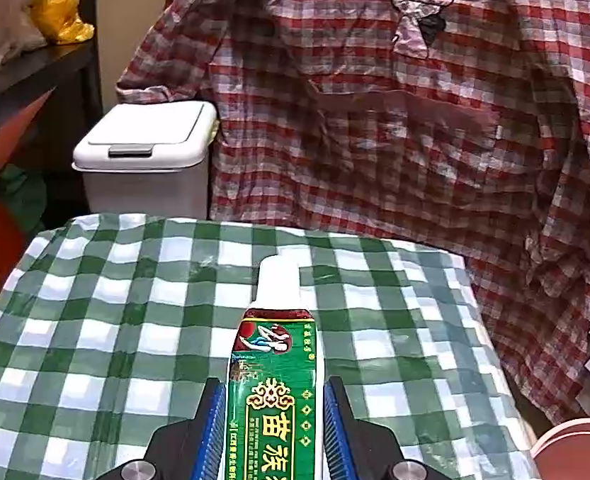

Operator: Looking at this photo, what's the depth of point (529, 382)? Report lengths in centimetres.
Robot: 64.8 centimeters
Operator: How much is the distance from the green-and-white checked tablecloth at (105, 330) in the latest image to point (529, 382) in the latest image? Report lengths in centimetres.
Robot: 66.9 centimeters
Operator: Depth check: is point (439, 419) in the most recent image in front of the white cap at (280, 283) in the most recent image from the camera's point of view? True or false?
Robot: false
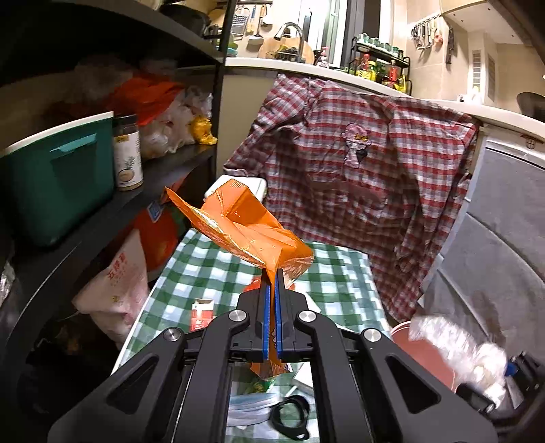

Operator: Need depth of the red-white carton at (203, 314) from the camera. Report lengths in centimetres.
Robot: 30.3 centimeters
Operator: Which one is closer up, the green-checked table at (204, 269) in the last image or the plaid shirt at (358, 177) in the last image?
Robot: the green-checked table
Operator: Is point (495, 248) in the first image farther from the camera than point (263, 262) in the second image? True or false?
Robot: true
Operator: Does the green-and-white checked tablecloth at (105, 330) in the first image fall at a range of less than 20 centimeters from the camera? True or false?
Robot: false
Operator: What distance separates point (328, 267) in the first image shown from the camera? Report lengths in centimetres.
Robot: 44.1 centimeters
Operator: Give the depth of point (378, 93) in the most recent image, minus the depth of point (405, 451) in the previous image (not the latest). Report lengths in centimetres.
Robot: 35.2 centimeters
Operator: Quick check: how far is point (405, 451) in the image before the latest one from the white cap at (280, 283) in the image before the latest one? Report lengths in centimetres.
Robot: 21.7 centimeters
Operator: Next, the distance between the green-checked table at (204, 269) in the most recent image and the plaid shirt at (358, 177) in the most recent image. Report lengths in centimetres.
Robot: 58.3 centimeters
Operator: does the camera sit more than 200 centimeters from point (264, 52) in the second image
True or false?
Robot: false
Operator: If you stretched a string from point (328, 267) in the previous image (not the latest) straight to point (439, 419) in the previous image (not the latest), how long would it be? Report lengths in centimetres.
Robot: 19.1 centimeters
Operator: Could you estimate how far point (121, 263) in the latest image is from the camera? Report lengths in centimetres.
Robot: 37.2 centimeters
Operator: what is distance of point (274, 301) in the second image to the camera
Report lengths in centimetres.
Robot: 9.9 centimeters
